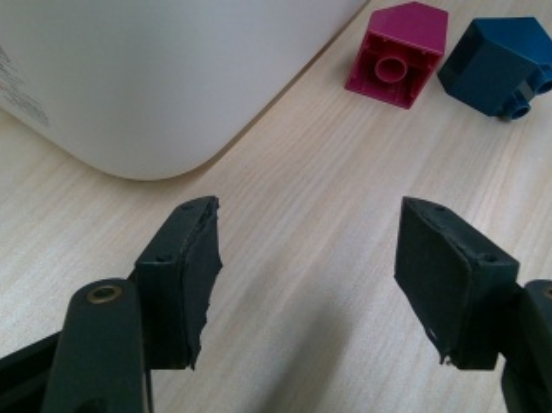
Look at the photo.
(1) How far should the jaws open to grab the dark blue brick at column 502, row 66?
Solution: 4.3 centimeters
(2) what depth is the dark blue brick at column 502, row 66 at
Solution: 16.1 centimeters
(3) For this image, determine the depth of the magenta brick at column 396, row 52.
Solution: 15.2 centimeters
